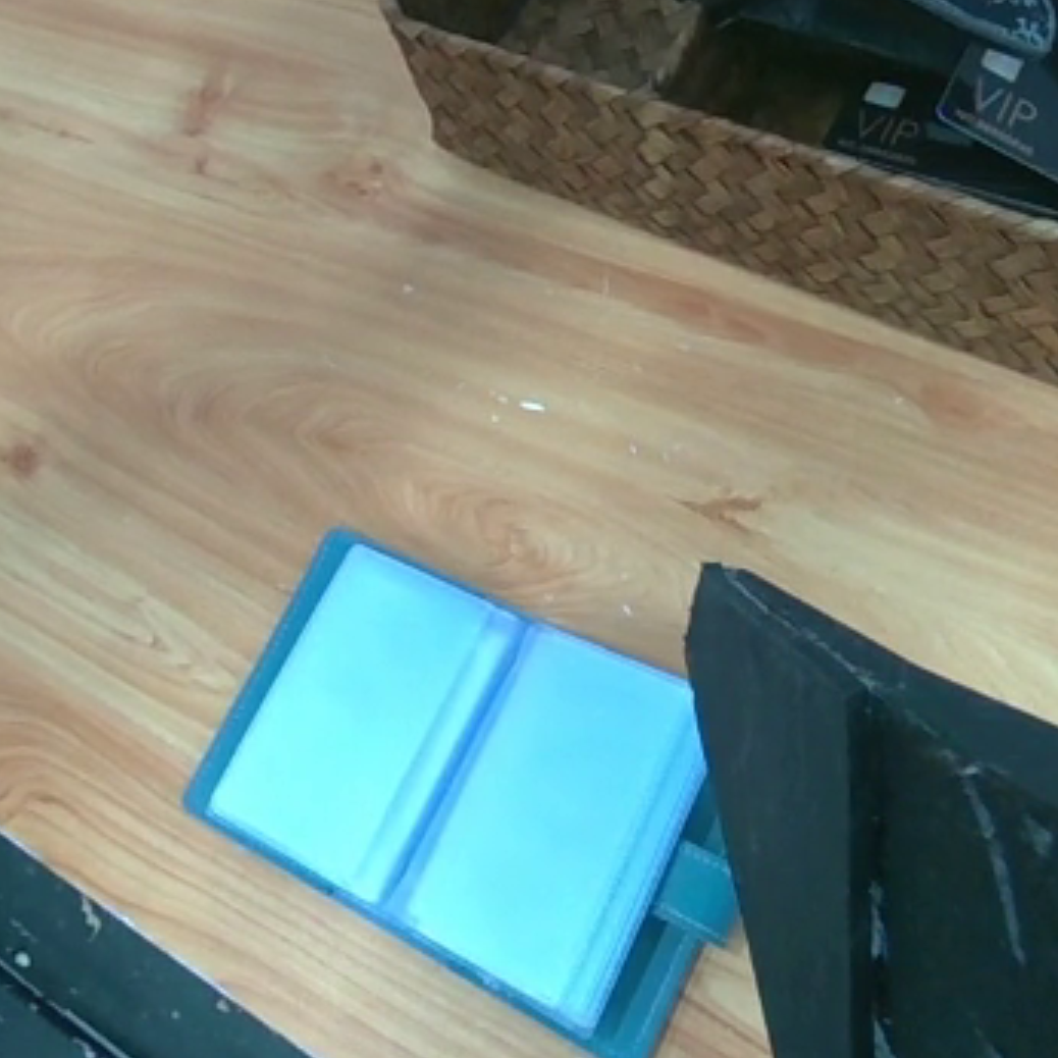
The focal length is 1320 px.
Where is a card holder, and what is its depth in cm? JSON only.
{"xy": [454, 756], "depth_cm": 39.3}
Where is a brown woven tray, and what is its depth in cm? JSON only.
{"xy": [643, 114], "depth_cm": 39.5}
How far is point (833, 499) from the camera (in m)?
0.40
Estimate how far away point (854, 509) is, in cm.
39.8
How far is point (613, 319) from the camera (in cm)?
45.2
